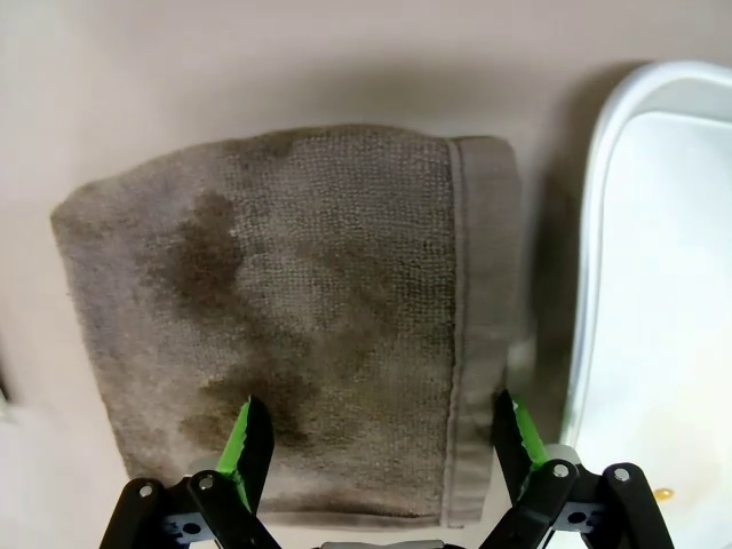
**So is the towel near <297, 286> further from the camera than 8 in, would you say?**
nope

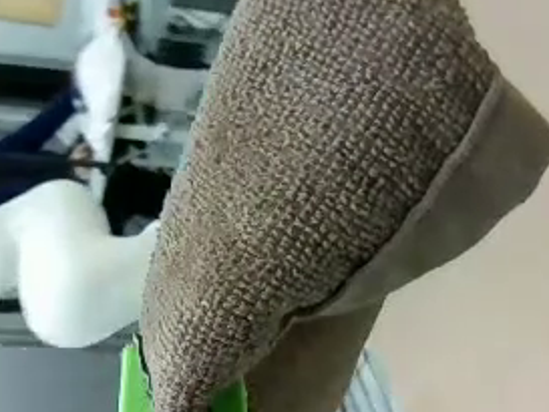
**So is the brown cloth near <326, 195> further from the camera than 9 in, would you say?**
nope

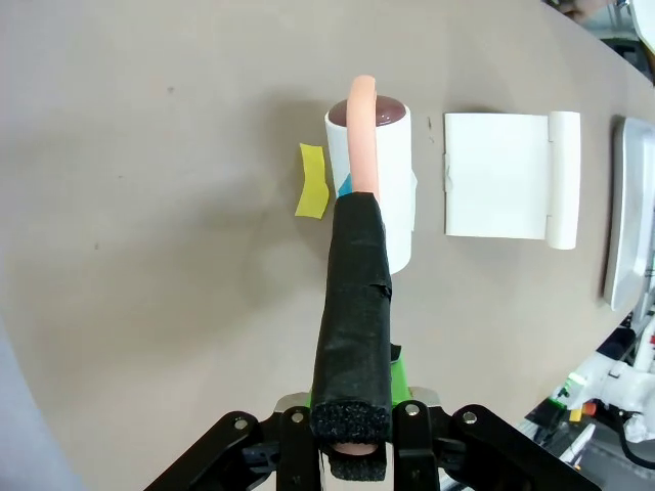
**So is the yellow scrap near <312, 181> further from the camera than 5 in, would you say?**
yep

